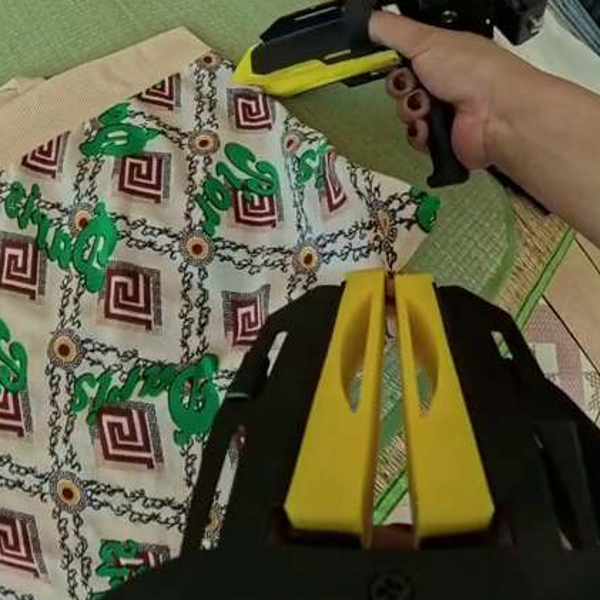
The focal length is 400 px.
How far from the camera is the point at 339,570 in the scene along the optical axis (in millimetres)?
51

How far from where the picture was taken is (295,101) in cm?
27.8

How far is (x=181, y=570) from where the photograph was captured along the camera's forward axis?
5.4 centimetres

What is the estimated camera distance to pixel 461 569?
0.154ft

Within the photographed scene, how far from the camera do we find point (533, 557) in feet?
0.146

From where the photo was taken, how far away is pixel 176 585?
0.052m

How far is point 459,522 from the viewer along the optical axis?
0.058 m

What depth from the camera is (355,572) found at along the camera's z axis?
50 millimetres

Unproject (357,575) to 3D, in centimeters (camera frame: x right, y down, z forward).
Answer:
(0.6, 4.0, 5.0)

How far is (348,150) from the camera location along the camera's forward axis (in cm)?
28.0

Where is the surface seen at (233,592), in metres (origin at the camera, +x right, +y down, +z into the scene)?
(-0.012, 0.042, 0.050)
